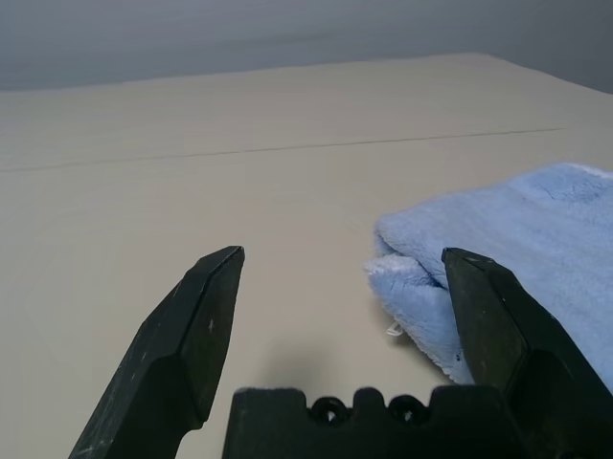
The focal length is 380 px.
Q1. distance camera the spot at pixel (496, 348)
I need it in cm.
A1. about 8.8 centimeters

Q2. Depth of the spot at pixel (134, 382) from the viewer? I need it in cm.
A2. about 6.9 centimeters

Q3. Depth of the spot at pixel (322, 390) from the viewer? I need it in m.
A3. about 0.157 meters

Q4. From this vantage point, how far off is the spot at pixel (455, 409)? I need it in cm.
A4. about 6.1 centimeters

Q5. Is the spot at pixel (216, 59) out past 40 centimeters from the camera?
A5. yep

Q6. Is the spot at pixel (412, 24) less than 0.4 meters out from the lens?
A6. nope

